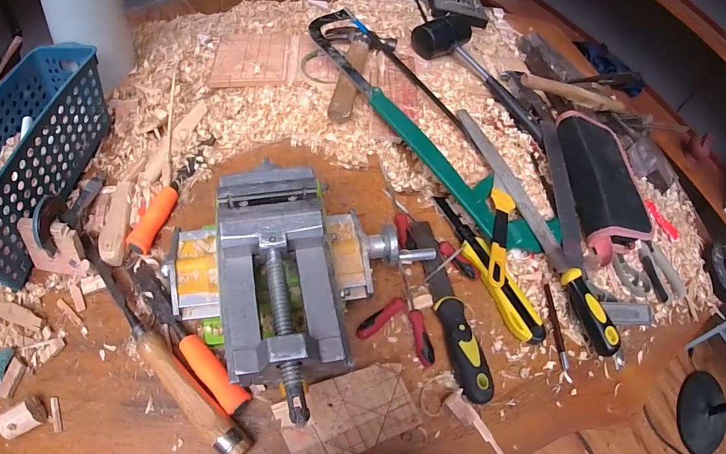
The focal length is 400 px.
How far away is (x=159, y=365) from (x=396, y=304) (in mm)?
226

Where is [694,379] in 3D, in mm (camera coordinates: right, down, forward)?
(1232, 567, 1038)

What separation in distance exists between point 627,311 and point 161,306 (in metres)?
0.52

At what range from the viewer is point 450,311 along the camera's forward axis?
378mm

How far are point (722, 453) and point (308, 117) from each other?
5.739 ft

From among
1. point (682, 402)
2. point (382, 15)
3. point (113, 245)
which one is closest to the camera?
point (113, 245)

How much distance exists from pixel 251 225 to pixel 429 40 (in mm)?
415

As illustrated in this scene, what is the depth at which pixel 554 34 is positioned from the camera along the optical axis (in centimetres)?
79.5

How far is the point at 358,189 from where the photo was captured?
456mm

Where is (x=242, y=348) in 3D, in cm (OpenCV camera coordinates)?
(-8.0, 7.9, 24.8)

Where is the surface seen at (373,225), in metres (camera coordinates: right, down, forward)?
(0.011, -0.002, 0.438)

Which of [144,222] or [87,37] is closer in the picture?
[144,222]

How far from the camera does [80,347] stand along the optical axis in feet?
1.03

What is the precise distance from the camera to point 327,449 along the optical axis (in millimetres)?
299

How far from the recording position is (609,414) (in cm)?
34.9

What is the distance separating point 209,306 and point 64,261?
18.2cm

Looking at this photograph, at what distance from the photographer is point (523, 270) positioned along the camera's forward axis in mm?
423

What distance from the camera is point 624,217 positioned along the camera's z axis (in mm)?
413

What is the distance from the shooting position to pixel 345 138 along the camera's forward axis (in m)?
0.48

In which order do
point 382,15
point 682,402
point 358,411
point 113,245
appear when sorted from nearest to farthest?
point 358,411
point 113,245
point 382,15
point 682,402

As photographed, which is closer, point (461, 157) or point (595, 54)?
point (461, 157)

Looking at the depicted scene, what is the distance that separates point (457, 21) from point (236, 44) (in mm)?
336
